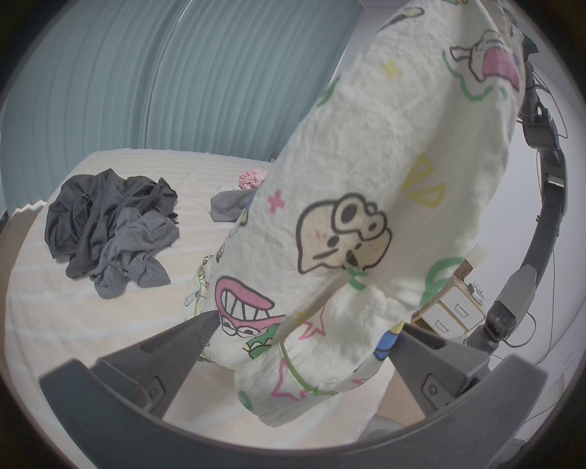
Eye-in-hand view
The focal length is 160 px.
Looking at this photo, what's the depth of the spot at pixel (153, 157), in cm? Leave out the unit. 64.0
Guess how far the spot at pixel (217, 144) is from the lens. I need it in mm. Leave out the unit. 1260
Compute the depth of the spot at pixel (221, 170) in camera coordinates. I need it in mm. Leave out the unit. 781
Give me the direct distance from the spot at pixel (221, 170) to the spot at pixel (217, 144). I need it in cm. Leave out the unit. 74.6
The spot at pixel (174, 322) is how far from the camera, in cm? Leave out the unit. 19.0
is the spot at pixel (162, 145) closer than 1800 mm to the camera Yep.
